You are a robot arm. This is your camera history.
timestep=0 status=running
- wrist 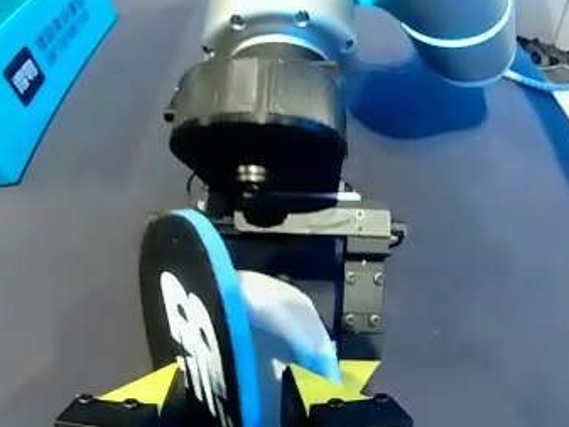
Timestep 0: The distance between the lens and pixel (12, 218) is 28.1 cm.
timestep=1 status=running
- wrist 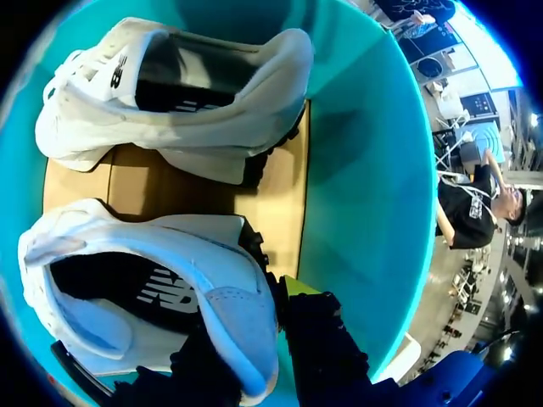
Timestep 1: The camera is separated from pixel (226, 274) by 7.2 cm.
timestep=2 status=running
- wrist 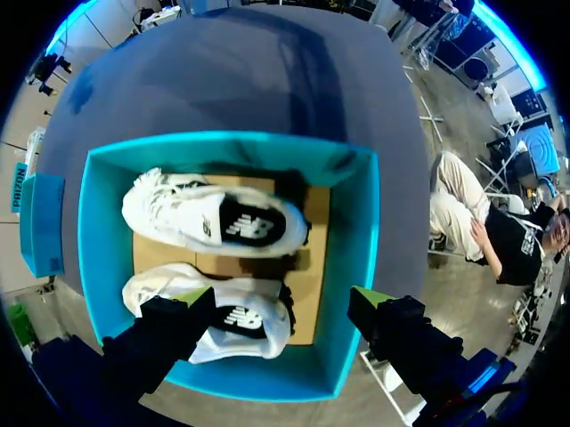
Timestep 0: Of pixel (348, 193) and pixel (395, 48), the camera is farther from pixel (395, 48).
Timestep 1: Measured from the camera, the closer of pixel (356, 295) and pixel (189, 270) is pixel (189, 270).
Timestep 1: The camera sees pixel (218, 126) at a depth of 7.8 cm.
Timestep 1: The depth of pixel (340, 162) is 13.7 cm.
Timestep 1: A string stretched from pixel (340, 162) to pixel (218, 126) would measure 10.2 cm.
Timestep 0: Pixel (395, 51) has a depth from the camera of 38.7 cm.
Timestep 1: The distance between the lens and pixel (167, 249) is 7.3 cm.
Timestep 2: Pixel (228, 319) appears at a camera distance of 23.7 cm.
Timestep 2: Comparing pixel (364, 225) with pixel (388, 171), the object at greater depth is pixel (388, 171).
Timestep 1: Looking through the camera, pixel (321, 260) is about 15.2 cm away.
